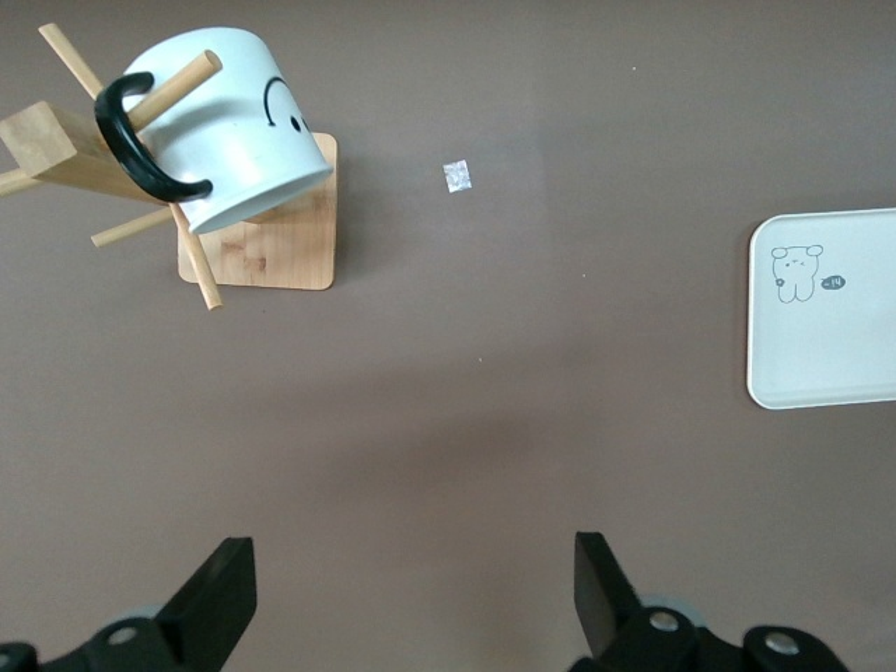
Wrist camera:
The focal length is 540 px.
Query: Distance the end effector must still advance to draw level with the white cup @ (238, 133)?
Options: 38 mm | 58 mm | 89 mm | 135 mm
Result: 135 mm
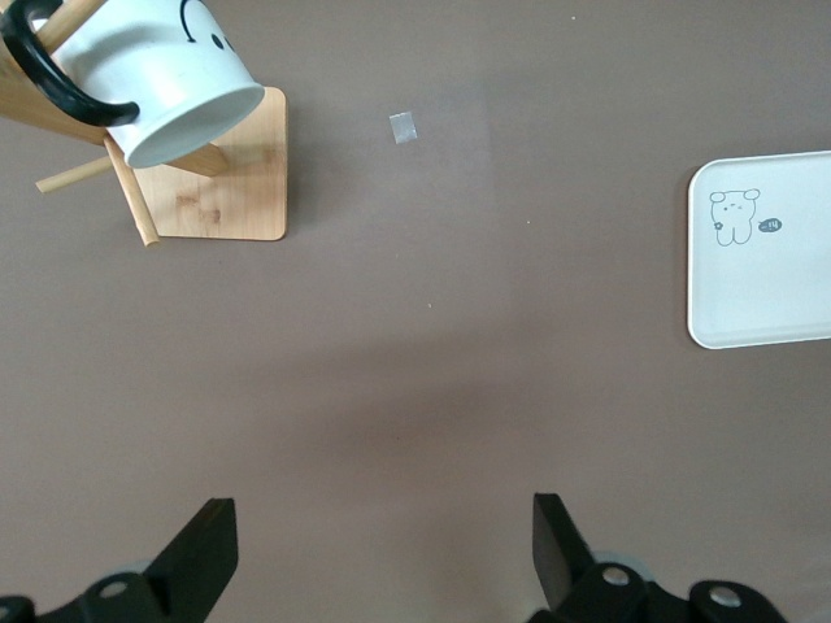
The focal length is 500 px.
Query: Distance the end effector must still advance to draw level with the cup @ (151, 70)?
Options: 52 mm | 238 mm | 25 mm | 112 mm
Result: 112 mm
